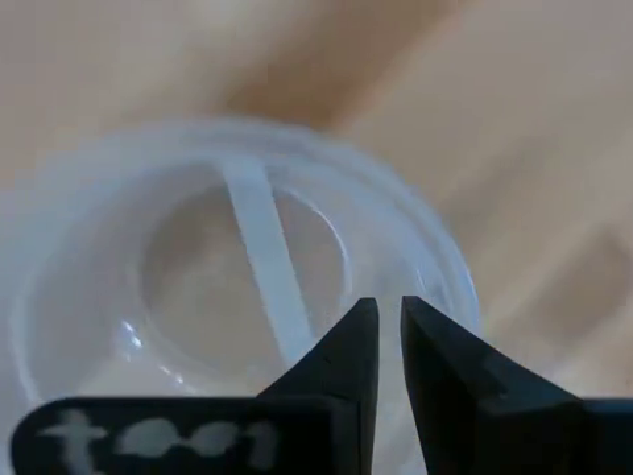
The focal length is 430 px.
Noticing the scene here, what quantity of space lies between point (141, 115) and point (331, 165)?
55mm

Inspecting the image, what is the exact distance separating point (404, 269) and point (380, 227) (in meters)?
0.018

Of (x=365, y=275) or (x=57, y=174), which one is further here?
(x=365, y=275)

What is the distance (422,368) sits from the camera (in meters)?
0.083

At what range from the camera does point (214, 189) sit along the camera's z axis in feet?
0.431

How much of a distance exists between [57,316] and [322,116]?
0.102m

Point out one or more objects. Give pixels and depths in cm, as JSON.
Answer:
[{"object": "cup", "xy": [168, 264], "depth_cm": 13.6}]

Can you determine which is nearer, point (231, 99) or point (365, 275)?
point (231, 99)

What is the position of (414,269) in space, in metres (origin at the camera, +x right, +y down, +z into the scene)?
(0.035, 0.011, 0.147)

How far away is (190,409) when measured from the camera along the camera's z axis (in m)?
0.036

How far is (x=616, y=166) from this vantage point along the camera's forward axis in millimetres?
143

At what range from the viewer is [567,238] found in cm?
15.0

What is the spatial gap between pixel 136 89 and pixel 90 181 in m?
0.029

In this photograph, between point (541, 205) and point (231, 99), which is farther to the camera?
point (541, 205)

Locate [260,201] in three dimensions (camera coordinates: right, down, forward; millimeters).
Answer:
(-17, -11, 134)

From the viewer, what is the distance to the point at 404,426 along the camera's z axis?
0.548 ft

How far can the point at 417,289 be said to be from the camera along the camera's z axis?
14.9 cm

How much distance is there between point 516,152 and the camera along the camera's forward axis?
138 mm
